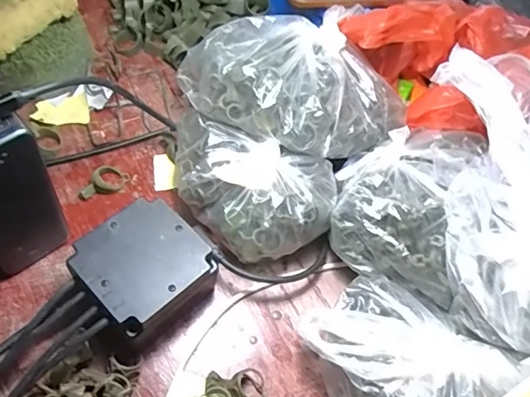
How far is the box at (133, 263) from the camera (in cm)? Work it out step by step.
Opposite edges: (98, 304), (191, 226)
True span ≈ 8.5 cm
Apparent span = √((191 - 98)² + (304 - 226)²) = 121 px
Focal length ≈ 500 px
Distance from the camera = focal length × true span / apparent span = 500 × 8.5 / 121 = 35.1 cm
